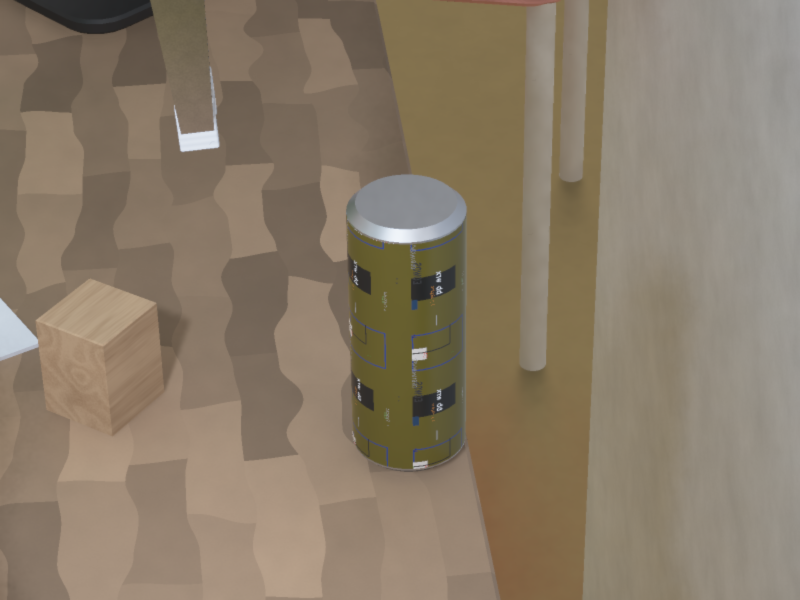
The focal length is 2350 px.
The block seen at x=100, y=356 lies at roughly 1.09 meters from the camera.
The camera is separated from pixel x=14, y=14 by 1.46 meters.
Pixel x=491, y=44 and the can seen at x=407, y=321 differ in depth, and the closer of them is the can seen at x=407, y=321.
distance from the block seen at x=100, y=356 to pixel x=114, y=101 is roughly 0.32 meters
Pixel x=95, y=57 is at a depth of 1.42 meters.
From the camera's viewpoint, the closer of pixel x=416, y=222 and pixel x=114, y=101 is pixel x=416, y=222.
